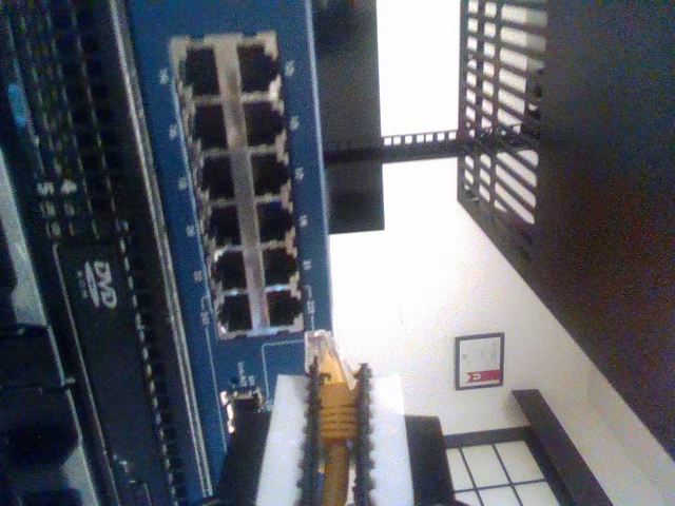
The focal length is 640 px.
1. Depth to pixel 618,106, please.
about 12.4 in
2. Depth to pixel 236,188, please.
about 6.9 in
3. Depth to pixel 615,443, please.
about 130.6 in
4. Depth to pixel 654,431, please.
about 12.3 in
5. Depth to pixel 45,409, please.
about 7.2 in
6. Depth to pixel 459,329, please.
about 120.1 in
